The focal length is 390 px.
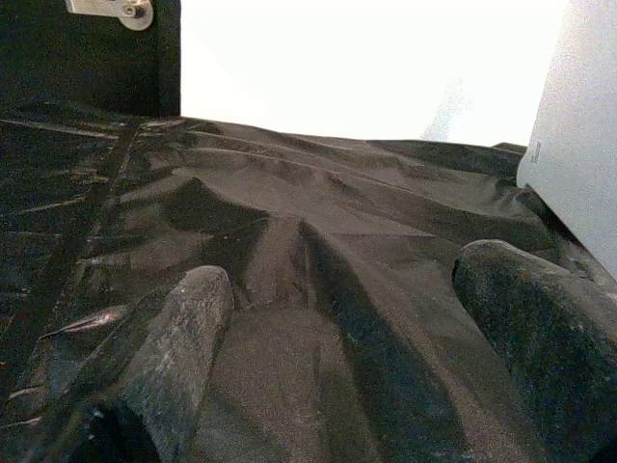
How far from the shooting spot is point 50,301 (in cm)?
18.2

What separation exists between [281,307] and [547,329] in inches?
6.07

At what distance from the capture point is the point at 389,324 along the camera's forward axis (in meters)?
0.196

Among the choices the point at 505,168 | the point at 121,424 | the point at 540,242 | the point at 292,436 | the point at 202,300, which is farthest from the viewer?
the point at 505,168

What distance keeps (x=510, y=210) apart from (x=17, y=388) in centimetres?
38.2

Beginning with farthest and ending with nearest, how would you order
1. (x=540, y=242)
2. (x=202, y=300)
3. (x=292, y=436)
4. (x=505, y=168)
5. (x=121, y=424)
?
(x=505, y=168) > (x=540, y=242) > (x=292, y=436) > (x=202, y=300) > (x=121, y=424)

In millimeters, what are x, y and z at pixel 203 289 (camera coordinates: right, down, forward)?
(-23, 12, 83)

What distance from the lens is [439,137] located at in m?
0.620

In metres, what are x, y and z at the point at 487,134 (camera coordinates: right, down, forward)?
(0.274, -0.155, 0.623)

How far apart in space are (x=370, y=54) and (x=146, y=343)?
0.554 metres

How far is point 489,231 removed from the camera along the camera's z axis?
1.059 feet

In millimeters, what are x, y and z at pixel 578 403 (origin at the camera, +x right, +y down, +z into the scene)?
(43, 28, 64)

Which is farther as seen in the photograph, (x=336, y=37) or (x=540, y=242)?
(x=336, y=37)

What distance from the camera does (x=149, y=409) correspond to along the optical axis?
6.0cm

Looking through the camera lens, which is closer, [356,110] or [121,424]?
[121,424]

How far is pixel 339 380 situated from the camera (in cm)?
18.0

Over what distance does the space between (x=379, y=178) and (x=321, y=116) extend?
0.240 metres

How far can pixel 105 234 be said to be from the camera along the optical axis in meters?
0.233

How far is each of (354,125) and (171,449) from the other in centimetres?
56.8

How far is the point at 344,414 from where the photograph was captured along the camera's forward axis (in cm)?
16.8

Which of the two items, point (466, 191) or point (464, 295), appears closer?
point (464, 295)

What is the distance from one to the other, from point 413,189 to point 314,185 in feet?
0.322

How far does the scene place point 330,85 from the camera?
0.558 metres
